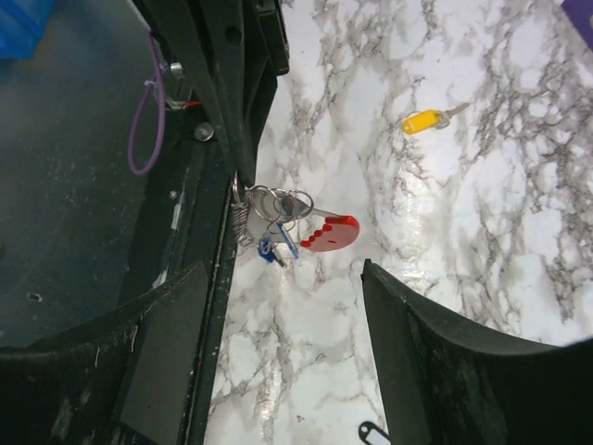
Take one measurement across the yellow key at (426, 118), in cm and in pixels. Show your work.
True size ≈ 4.9 cm
Edge pixels: (403, 128), (439, 114)
Apparent size = √((439 − 403)² + (128 − 114)²) = 39 px
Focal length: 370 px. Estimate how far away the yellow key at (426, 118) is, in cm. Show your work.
Distance from the camera = focal length × true size ÷ apparent size = 370 × 4.9 ÷ 39 = 46.5 cm
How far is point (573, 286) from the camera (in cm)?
38.7
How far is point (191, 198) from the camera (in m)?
0.503
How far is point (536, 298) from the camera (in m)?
0.391
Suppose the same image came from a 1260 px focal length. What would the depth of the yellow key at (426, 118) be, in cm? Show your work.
Distance from the camera = focal length × true size ÷ apparent size = 1260 × 4.9 ÷ 39 = 158.3 cm
